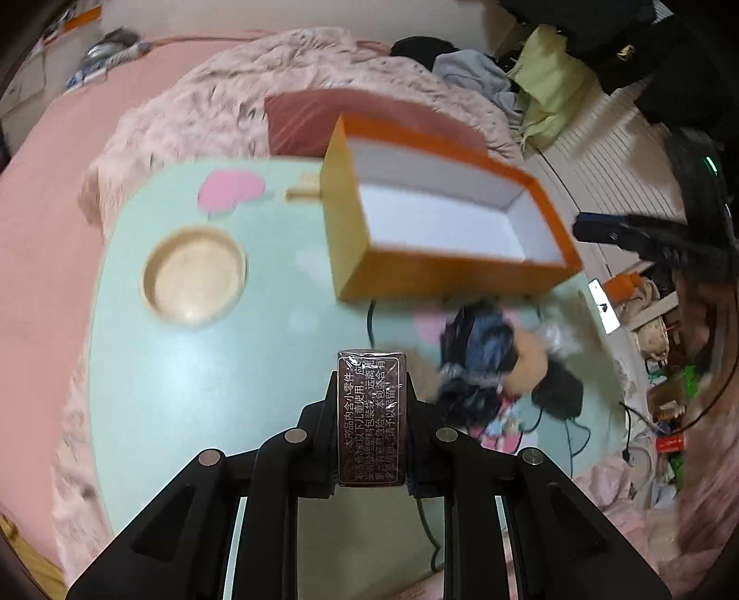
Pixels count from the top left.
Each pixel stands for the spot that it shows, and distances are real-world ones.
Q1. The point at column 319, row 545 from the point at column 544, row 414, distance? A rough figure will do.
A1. 214 mm

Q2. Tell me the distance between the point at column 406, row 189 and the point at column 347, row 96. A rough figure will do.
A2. 161 mm

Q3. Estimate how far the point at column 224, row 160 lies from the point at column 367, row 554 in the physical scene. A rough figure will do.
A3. 319 mm

